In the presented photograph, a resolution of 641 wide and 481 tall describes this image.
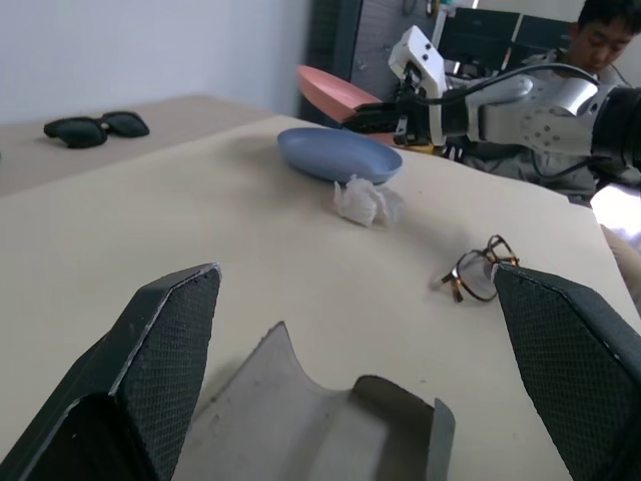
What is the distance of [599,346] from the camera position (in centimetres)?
6.4

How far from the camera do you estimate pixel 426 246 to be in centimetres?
42.4

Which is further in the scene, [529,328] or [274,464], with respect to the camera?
[274,464]

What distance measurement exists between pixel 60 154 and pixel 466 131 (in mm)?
478

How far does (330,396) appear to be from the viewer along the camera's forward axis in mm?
234

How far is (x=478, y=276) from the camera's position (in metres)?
0.386

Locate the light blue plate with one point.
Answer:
[340,152]

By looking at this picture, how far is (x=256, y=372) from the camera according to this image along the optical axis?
226mm

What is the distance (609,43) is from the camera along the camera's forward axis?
97.0 cm

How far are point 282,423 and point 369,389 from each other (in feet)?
0.165

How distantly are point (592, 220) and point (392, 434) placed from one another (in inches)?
21.40

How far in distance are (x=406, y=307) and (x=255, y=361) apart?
148mm

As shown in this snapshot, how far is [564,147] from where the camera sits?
1.171ft

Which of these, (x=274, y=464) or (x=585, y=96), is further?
(x=585, y=96)

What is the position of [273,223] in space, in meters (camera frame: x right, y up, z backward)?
(-0.050, 0.020, -0.413)

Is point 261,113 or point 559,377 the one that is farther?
point 261,113

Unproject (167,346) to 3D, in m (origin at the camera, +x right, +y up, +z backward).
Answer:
(-0.028, -0.018, -0.071)

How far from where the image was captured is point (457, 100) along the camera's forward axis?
39.7 cm
